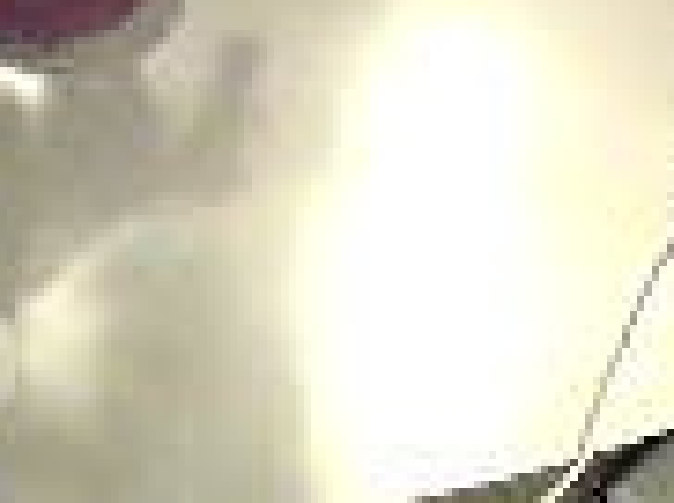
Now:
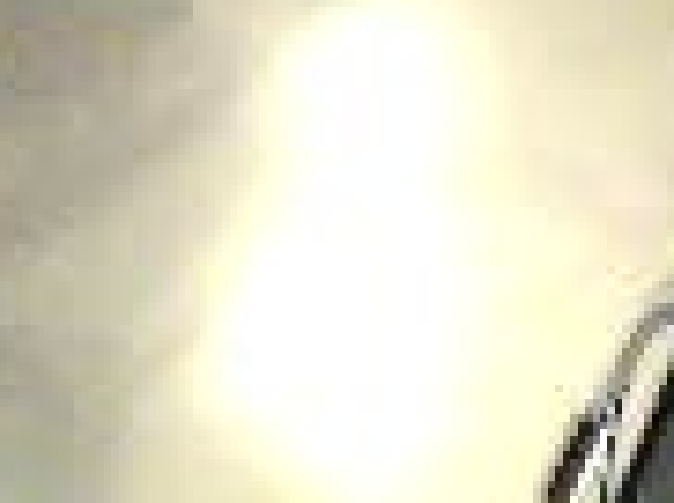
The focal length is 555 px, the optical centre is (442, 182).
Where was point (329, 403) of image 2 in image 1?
[581, 20]
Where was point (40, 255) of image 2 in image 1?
out of view
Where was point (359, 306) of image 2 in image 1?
out of view
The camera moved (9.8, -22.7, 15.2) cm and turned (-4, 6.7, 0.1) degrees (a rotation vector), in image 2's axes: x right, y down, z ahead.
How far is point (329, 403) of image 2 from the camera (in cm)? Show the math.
Same point in image 1: (581, 20)
Lens distortion: too large to triangulate
Estimated depth ≈ 21.4 cm
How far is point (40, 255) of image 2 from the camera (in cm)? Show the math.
Same point in image 1: out of view, so can't triangulate
Estimated depth ≈ 14.6 cm
